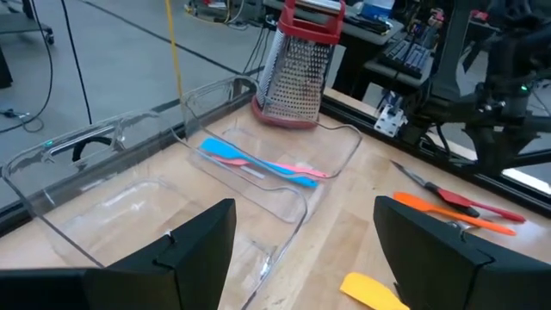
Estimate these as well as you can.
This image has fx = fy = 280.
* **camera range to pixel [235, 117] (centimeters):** 59
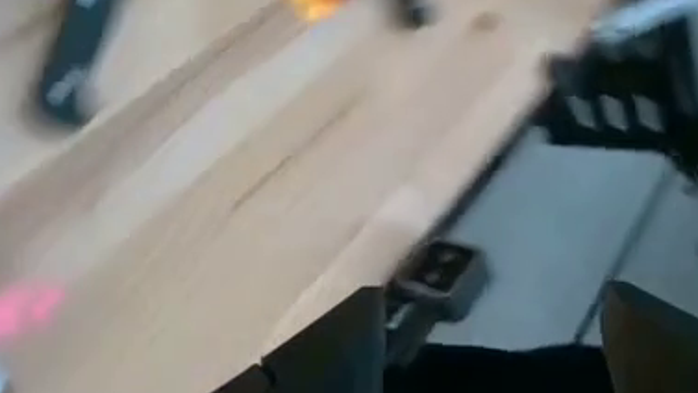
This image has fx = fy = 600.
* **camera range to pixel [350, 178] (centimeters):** 36
